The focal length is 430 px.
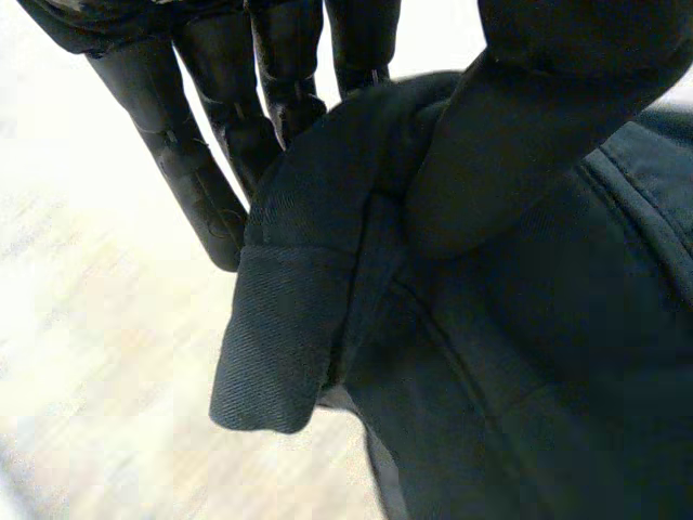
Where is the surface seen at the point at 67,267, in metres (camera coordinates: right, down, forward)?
(-0.403, 0.005, 0.607)

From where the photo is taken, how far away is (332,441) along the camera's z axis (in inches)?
21.09

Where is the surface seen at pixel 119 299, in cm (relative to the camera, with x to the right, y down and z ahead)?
(-32.0, 5.0, 59.3)

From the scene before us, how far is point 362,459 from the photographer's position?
1.736ft

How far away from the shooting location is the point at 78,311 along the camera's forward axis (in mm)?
589

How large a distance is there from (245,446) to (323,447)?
0.099 meters

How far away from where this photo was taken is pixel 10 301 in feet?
1.951

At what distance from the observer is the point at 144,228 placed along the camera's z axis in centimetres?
62.1

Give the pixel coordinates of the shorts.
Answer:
[487,367]

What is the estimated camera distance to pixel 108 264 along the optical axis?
1.991ft

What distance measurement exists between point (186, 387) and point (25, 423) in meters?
0.214

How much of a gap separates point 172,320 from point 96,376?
0.397ft

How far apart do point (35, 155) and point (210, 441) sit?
1.690ft

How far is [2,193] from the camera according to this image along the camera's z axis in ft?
2.089

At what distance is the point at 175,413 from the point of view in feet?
1.802
